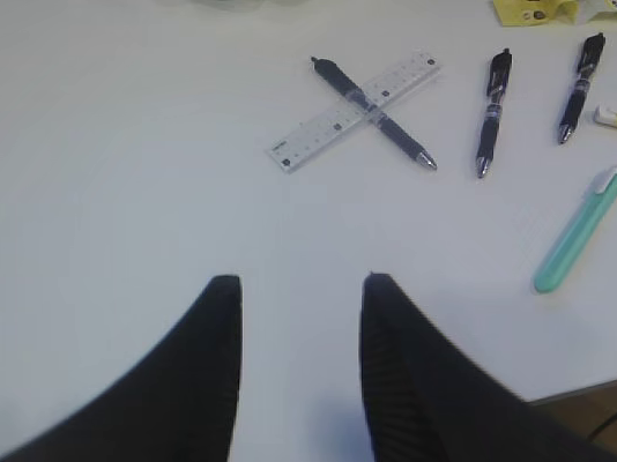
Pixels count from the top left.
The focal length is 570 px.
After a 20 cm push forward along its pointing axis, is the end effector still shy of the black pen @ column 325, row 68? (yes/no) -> Yes
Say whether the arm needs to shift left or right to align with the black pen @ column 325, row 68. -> Confirmed: right.
